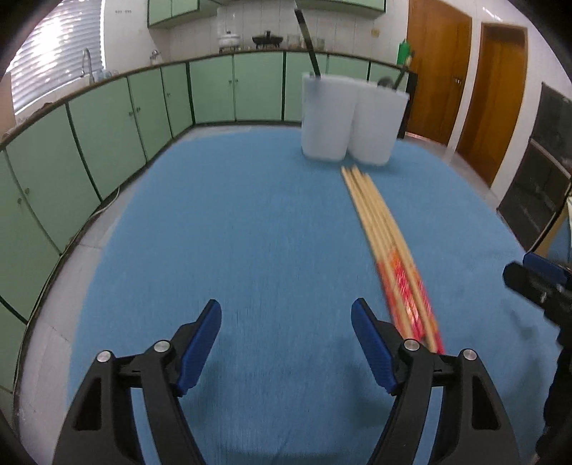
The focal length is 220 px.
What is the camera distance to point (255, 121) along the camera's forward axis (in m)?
1.860

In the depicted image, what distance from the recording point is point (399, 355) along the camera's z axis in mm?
69

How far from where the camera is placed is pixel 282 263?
0.569 feet

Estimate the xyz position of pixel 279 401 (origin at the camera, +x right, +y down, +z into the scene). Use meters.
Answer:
(-0.004, 0.092, 0.104)

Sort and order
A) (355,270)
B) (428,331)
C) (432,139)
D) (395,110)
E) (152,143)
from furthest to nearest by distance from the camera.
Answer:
(432,139) > (152,143) > (395,110) > (355,270) > (428,331)

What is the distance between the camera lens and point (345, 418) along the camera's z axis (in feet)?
0.313

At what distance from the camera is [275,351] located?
0.413 ft

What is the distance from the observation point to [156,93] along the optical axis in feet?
3.817

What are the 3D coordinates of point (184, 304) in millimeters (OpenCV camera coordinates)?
(-75, 45, 144)

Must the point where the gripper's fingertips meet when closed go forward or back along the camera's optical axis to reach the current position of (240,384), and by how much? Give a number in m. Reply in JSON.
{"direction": "back", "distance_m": 0.021}

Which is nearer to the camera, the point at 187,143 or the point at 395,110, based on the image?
the point at 395,110

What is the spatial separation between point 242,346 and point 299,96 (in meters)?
2.044

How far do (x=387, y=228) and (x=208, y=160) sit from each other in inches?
10.22

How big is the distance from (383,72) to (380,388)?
83.58 inches

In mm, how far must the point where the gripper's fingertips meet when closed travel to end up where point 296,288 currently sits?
29

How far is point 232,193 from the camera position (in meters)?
0.236

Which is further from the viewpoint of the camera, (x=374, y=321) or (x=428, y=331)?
(x=428, y=331)

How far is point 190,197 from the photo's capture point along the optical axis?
0.230 meters

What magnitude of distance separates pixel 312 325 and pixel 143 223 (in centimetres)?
19.7

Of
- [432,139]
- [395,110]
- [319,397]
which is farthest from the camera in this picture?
[432,139]

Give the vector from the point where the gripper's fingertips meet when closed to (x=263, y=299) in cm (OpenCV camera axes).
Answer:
(-1.6, 0.5, 2.1)

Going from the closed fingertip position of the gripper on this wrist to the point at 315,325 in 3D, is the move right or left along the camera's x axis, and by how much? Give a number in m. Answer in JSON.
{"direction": "right", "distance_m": 0.020}

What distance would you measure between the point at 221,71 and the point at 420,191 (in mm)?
2076

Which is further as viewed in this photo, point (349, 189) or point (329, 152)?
point (329, 152)

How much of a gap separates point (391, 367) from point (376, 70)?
2.107 metres

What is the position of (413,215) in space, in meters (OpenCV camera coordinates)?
(0.147, -0.032, 0.222)

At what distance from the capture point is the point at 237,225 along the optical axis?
0.201 meters
